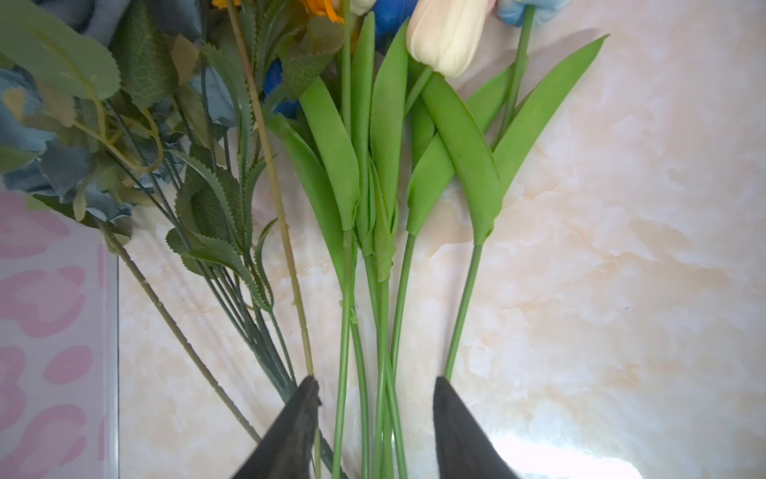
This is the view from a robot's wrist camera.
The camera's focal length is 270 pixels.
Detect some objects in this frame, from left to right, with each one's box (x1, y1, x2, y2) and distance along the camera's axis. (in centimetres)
blue artificial flower: [190, 67, 237, 127], 15.2 cm
blue artificial flower: [264, 59, 300, 119], 12.8 cm
white tulip: [407, 0, 490, 78], 11.5 cm

